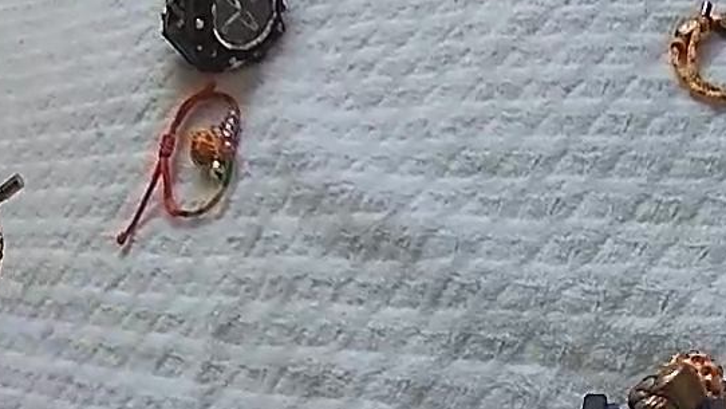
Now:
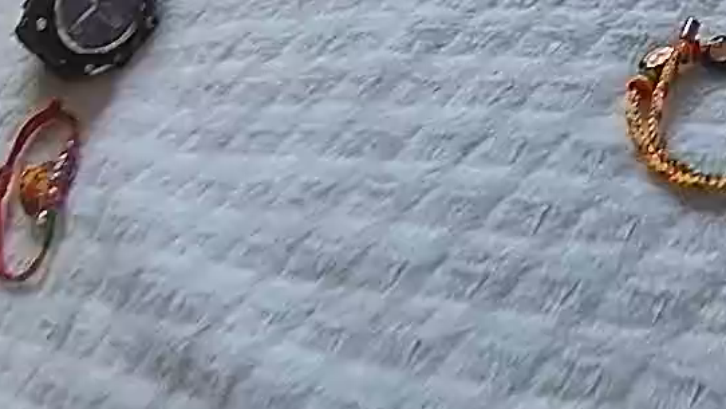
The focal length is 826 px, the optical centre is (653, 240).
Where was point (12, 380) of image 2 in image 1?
[201, 285]
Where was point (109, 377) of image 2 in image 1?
[305, 261]
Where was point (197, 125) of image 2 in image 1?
[349, 91]
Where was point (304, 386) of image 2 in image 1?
[479, 235]
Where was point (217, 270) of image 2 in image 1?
[394, 177]
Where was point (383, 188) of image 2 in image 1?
[514, 116]
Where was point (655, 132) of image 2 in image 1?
[692, 70]
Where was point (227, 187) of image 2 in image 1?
[387, 127]
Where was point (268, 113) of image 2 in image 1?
[409, 79]
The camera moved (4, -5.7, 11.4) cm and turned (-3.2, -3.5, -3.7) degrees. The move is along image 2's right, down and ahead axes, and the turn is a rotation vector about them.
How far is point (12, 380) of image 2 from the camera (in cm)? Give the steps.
Same point in image 1: (201, 285)
Lens distortion: too large to triangulate
Estimated depth ≈ 20.7 cm
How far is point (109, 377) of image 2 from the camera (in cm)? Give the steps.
Same point in image 1: (305, 261)
Lens distortion: too large to triangulate
Estimated depth ≈ 20.0 cm
